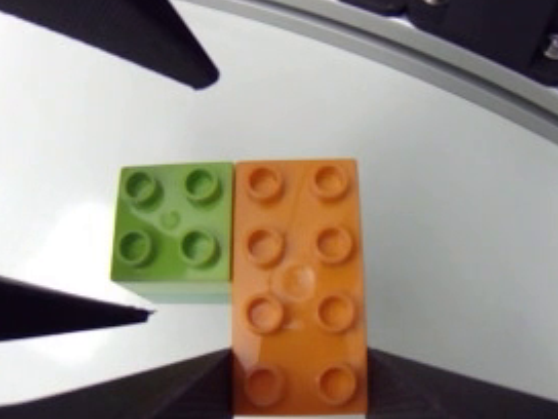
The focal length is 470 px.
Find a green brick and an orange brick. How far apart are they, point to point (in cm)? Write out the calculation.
Green brick: pixel (175, 198), depth ≈ 12.0 cm
Orange brick: pixel (298, 247), depth ≈ 11.5 cm
Difference across the image ≈ 3.5 cm
Depth difference = 12.0 − 11.5 = 0.5 cm
Total distance = √(difference across the image² + depth difference²) = √(3.5² + 0.5²) = 3.5 cm
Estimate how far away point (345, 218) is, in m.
0.116
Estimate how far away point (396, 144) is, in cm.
22.3
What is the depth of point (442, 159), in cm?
21.9
